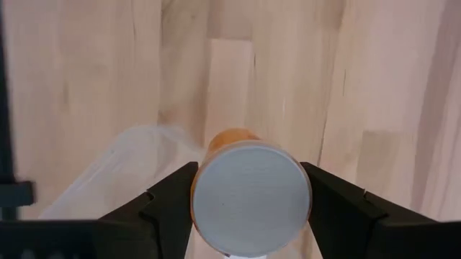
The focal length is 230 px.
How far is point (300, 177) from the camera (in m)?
0.09
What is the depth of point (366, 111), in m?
0.26
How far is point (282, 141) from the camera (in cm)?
25.9
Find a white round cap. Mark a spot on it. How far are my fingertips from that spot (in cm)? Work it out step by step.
Where the fingertips would meet: pixel (252, 171), depth ≈ 10.9 cm
White round cap: pixel (252, 198), depth ≈ 8.7 cm
Ahead = object depth − fingertip depth = 8.7 − 10.9 = -2.2 cm
Right of the fingertips ≈ -0.2 cm
Down from the fingertips ≈ 0.7 cm
Distance = √(ahead² + right² + down²) = √((-2.2)² + (-0.2)² + 0.7²) = 2.3 cm
